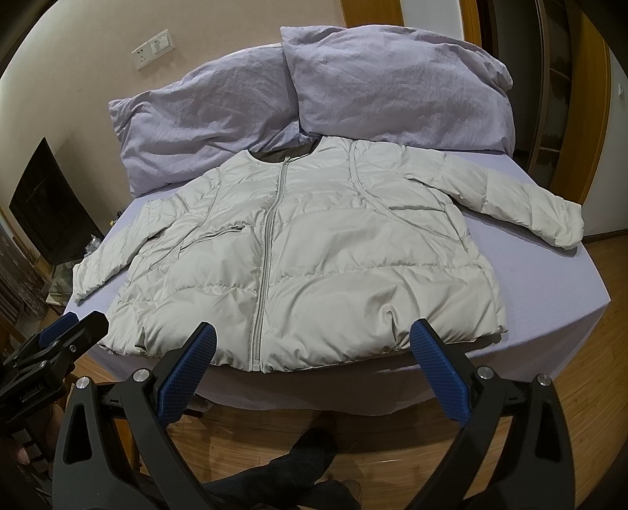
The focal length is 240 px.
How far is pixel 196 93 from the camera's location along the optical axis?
47.3 cm

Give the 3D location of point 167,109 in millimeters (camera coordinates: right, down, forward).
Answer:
(-422, -418, 507)

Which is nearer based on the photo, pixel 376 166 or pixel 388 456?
pixel 376 166

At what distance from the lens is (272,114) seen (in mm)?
543

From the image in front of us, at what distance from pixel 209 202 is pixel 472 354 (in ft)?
1.70

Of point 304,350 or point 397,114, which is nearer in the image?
point 304,350

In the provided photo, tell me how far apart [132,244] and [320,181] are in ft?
1.35

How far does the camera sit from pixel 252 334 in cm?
23.8

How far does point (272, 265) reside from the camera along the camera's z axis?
292mm

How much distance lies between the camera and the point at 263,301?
0.863 ft

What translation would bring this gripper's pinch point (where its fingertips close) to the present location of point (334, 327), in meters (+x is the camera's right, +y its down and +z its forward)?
(0.017, 0.028, 0.077)

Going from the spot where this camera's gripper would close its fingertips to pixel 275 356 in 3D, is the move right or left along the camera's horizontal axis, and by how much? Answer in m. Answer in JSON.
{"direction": "left", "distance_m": 0.037}

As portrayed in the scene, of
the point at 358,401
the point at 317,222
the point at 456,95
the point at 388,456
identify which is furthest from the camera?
the point at 388,456

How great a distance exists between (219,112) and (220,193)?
0.806 feet

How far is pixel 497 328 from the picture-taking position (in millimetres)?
191

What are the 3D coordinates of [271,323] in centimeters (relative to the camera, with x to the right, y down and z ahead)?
(-4.3, 7.0, 23.4)

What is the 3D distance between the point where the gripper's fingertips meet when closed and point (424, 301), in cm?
12.5

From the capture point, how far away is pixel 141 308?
0.28 m

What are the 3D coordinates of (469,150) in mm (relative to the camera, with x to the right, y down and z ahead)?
(395, -265, 481)

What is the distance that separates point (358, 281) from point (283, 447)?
35.10 inches

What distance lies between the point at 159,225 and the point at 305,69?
487mm

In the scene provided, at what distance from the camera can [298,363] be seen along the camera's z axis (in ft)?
0.68

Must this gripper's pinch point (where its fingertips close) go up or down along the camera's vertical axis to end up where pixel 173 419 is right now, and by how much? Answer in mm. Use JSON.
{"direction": "down", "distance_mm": 21}

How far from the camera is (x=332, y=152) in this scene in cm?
51.3

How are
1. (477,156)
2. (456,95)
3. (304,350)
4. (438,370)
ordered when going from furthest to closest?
(477,156) > (456,95) > (304,350) > (438,370)

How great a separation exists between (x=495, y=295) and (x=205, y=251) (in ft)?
1.20

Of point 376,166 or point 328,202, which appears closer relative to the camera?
point 328,202
